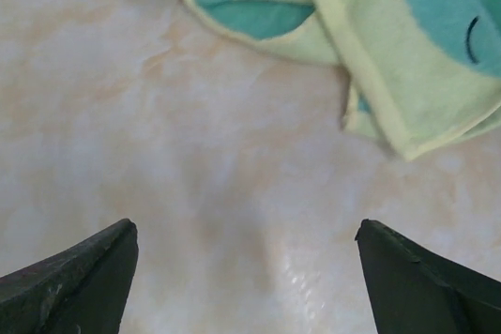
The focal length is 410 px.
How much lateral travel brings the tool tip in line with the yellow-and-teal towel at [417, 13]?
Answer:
10.4 cm to the right
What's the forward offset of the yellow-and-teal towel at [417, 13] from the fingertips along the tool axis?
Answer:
16.3 cm
